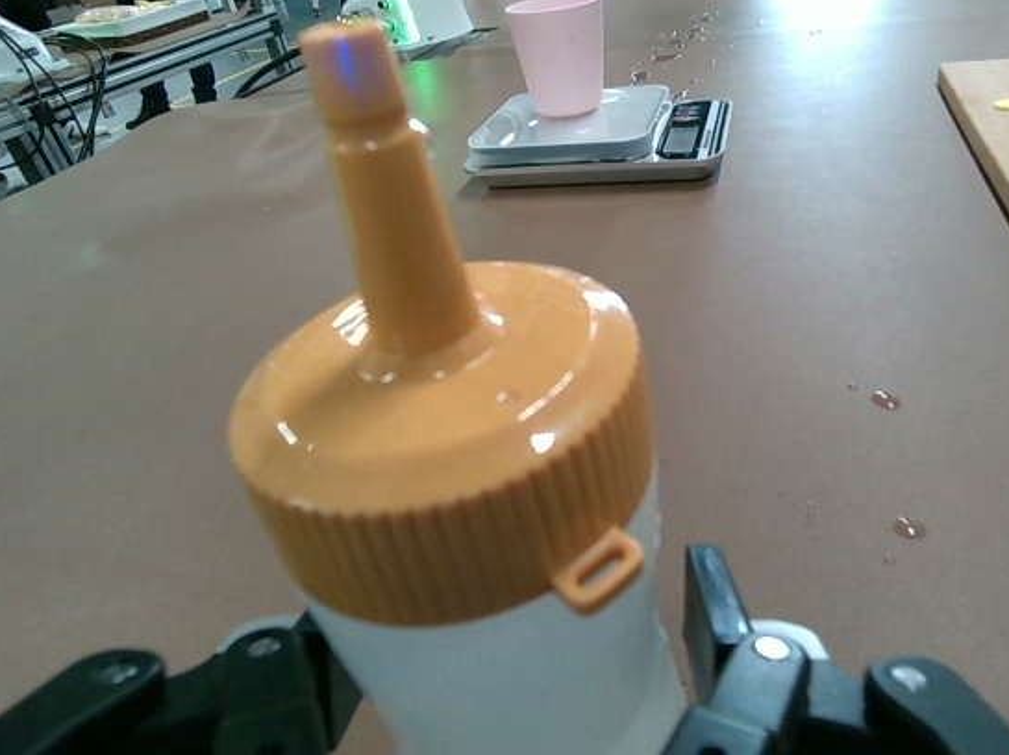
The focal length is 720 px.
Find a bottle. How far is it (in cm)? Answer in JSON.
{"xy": [443, 445], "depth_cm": 7.2}
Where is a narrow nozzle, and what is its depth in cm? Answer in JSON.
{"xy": [410, 265], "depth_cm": 7.9}
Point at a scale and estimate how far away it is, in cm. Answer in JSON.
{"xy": [645, 136], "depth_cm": 52.2}
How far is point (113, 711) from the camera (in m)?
0.097
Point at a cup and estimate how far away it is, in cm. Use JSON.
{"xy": [554, 28], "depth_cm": 52.3}
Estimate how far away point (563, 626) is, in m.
0.081
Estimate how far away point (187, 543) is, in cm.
28.5
